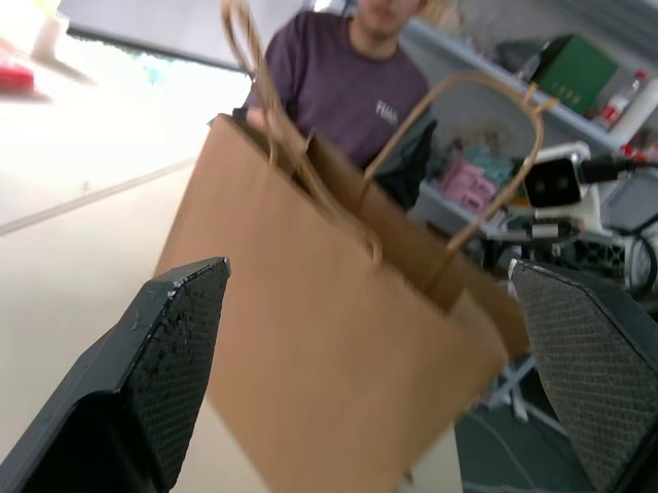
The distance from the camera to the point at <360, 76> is 0.935 m.
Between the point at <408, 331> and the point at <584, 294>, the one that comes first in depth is the point at <584, 294>.
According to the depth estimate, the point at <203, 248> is 0.257 m from the camera.
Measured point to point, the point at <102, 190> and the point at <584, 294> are 0.440 m apart.
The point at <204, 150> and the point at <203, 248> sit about 0.061 m from each other.
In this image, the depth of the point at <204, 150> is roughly 0.251 m.
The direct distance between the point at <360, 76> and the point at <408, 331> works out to 0.863 m.
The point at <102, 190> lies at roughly 0.409 m from the camera.
